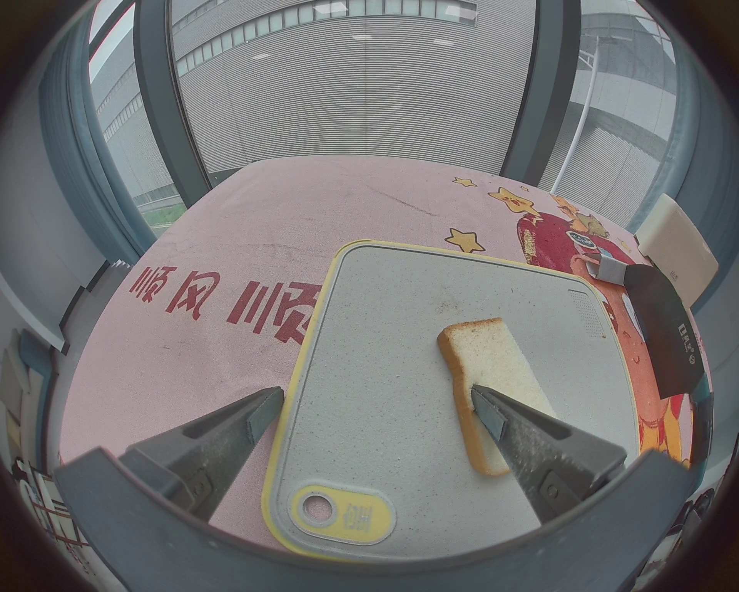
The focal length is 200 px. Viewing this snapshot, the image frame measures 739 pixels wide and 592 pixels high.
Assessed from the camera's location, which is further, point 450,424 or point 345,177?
point 345,177

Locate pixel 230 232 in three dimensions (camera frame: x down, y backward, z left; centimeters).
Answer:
(-6.8, -18.6, 15.2)

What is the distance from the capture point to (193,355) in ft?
0.343

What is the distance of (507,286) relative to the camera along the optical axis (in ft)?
0.452

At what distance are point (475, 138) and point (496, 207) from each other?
596 mm

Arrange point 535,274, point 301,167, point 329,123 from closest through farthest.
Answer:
point 535,274 → point 301,167 → point 329,123

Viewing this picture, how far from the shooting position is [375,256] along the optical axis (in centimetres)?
15.5

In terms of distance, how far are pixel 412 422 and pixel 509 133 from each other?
901 mm

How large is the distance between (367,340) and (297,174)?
0.979 feet

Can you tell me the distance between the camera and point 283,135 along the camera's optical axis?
64.5 cm

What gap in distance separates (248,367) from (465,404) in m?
0.119

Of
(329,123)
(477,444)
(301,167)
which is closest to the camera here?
(477,444)

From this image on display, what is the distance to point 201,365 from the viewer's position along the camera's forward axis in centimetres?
10.1

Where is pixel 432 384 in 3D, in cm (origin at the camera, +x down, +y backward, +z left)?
(4.6, -9.6, -3.2)

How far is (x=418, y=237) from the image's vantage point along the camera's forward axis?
17.5cm

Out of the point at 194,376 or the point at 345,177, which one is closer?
the point at 194,376

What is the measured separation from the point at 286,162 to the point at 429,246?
340mm

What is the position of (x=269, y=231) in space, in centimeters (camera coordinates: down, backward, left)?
(-6.4, -18.4, 10.1)

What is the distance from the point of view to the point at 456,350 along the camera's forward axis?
9.5 centimetres

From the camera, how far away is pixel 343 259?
153 millimetres

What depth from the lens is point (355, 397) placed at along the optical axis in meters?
0.093

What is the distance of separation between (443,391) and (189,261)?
246 millimetres

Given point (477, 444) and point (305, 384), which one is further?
point (305, 384)
